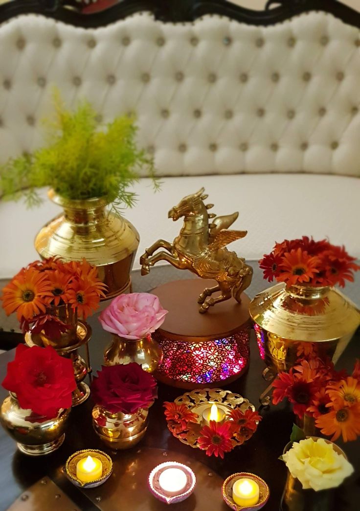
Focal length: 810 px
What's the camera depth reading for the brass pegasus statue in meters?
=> About 1.48 meters
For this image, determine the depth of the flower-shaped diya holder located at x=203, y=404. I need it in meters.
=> About 1.44 meters
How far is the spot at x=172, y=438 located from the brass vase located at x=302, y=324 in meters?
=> About 0.30 meters
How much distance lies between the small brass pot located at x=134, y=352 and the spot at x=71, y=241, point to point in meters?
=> About 0.27 meters
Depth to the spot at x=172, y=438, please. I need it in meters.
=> About 1.40 meters
